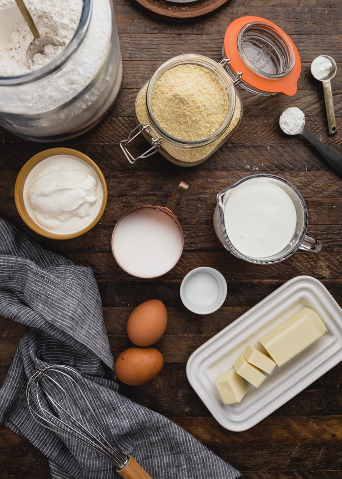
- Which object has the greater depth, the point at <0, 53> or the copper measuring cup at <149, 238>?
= copper measuring cup at <149, 238>
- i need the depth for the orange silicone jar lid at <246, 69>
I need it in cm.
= 58.4
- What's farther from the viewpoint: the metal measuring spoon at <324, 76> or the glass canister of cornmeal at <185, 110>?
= metal measuring spoon
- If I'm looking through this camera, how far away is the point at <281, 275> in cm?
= 63.9
